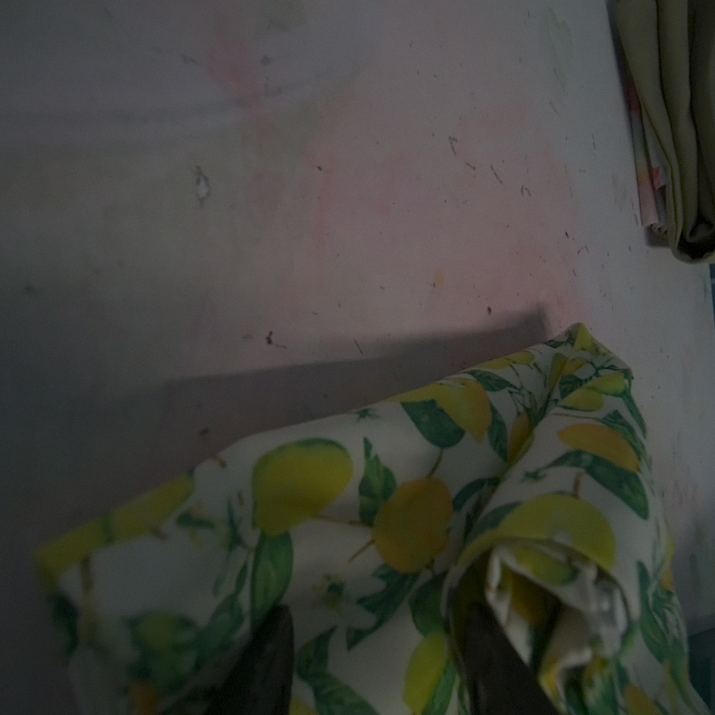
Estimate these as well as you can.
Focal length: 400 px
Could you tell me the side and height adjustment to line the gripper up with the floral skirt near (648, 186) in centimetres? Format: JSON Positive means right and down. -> {"right_cm": 21.6, "down_cm": -7.8}
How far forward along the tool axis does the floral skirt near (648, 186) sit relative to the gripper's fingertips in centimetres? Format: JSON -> {"estimate_cm": 27.9}
